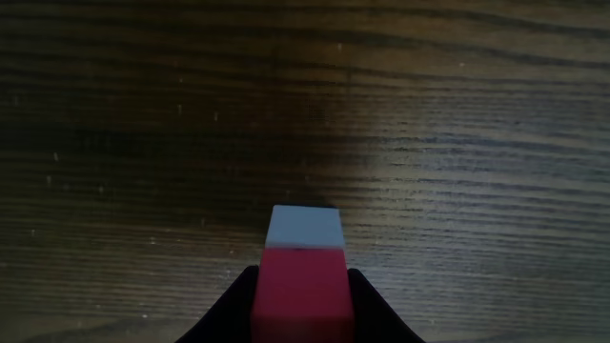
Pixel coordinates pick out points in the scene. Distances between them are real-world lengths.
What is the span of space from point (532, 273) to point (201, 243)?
0.141 meters

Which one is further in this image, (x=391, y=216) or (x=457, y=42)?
(x=391, y=216)

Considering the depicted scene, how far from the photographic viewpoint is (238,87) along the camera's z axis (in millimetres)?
108

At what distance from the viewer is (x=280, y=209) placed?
0.394ft

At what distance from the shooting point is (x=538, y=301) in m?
0.135

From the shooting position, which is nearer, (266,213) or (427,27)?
(427,27)

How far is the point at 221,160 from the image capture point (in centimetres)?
11.7

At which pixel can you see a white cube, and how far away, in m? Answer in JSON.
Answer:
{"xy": [305, 229], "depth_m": 0.104}

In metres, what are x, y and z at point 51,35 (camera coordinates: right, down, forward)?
(-0.084, -0.046, 0.104)

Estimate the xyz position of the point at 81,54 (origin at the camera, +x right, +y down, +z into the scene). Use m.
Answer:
(-0.075, -0.041, 0.106)

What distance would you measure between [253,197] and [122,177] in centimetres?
5.1

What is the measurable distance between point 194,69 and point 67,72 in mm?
46

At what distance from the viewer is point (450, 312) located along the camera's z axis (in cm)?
13.8

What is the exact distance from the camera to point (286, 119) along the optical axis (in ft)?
0.366

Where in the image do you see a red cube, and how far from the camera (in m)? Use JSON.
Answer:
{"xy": [300, 287], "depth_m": 0.079}

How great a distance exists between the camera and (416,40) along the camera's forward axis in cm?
10.2

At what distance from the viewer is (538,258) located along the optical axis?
0.128 metres
